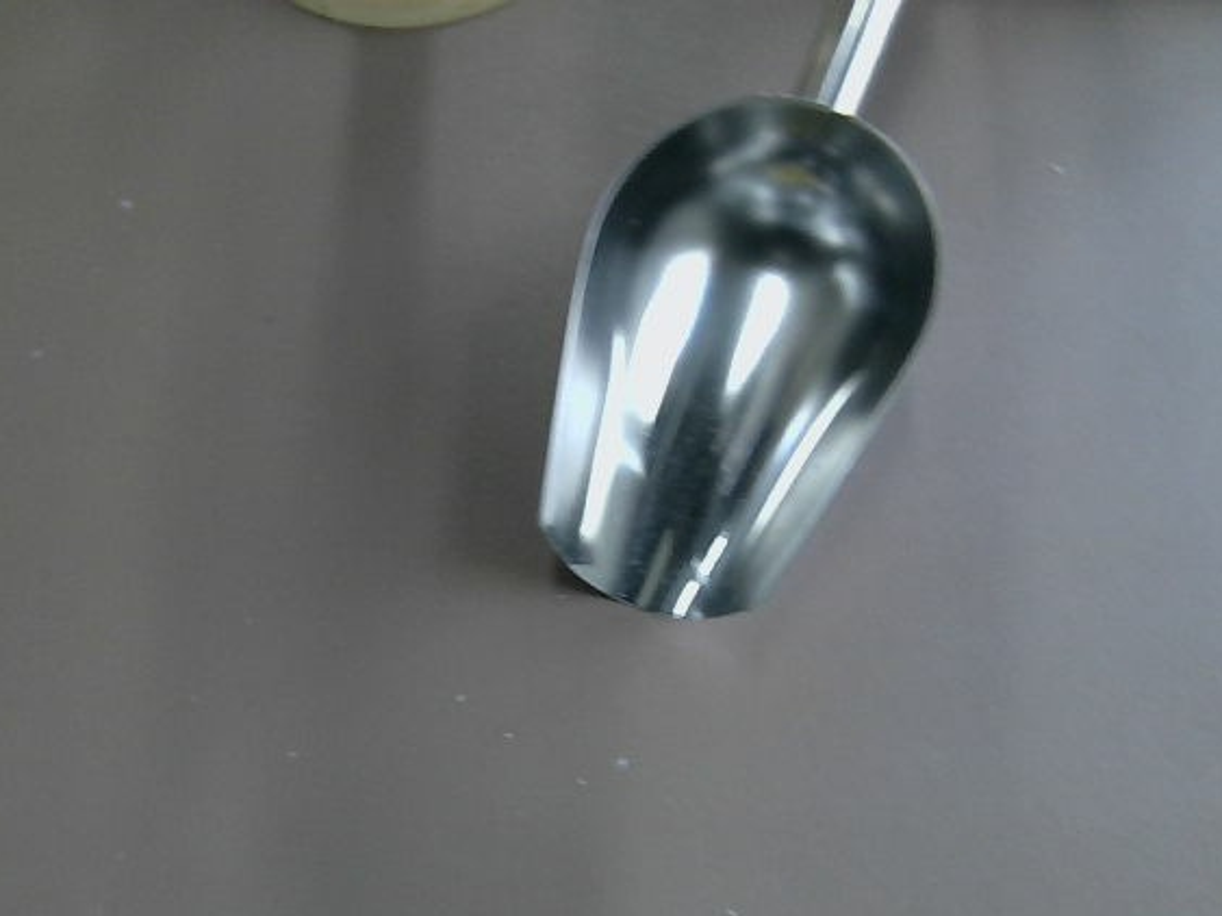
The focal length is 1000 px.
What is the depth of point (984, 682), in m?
0.296
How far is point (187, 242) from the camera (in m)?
0.329
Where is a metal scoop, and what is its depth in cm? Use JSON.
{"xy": [749, 309], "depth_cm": 29.0}
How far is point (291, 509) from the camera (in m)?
0.316
